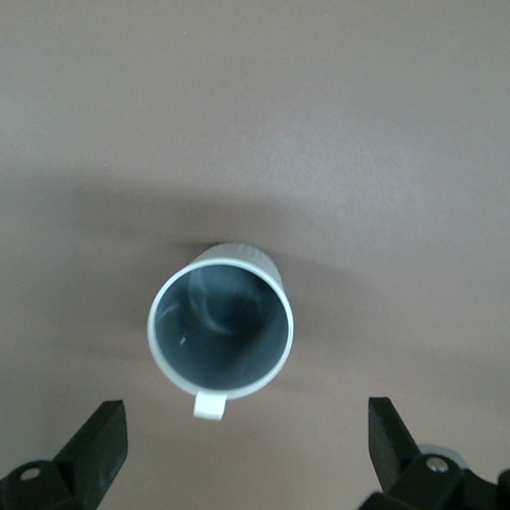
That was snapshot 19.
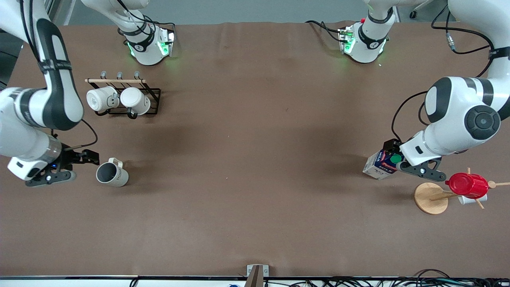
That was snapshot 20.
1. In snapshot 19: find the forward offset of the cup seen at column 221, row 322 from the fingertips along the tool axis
16.3 centimeters
